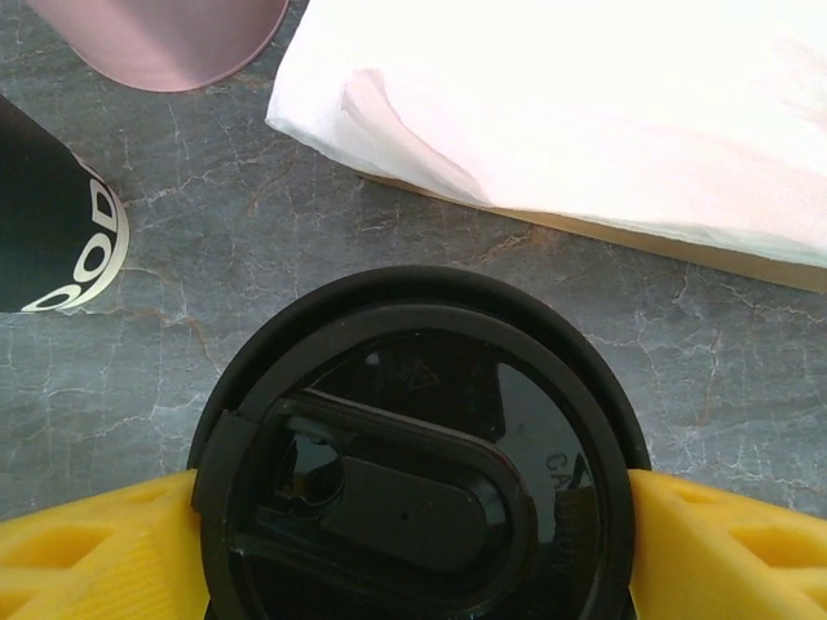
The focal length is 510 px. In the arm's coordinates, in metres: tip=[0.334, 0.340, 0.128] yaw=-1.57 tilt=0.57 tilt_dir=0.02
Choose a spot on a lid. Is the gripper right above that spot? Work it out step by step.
Lid: pixel (416, 446)
Spot straight below the gripper: (420, 495)
Error right in the image: about -0.001 m
Error up in the image: about 0.010 m
Image right, in the arm's axes = (cos(yaw), sin(yaw)) = (cos(-1.57), sin(-1.57)) = (0.001, -1.000)
Image up, in the arm's axes = (-sin(yaw), cos(yaw)) = (1.000, 0.001)
Move = error right * image right + error up * image up = -0.001 * (0.001, -1.000) + 0.010 * (1.000, 0.001) = (0.010, 0.001) m
Target = tip + move = (0.334, 0.340) + (0.010, 0.001) = (0.344, 0.341) m
Length of the move = sqrt(0.010^2 + 0.001^2) = 0.010 m
Lined up (within 0.02 m)? 0.010 < 0.02, so yes
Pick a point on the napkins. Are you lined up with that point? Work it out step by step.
Napkins: pixel (582, 116)
Spot straight below the gripper: (420, 495)
Error right in the image: about 0.051 m
Error up in the image: about 0.103 m
Image right, in the arm's axes = (cos(yaw), sin(yaw)) = (cos(-1.57), sin(-1.57)) = (0.001, -1.000)
Image up, in the arm's axes = (-sin(yaw), cos(yaw)) = (1.000, 0.001)
Move = error right * image right + error up * image up = 0.051 * (0.001, -1.000) + 0.103 * (1.000, 0.001) = (0.103, -0.051) m
Target = tip + move = (0.334, 0.340) + (0.103, -0.051) = (0.437, 0.289) m
Length of the move = sqrt(0.103^2 + (-0.051)^2) = 0.115 m
Lined up (within 0.02 m)? 0.115 >= 0.02, so no
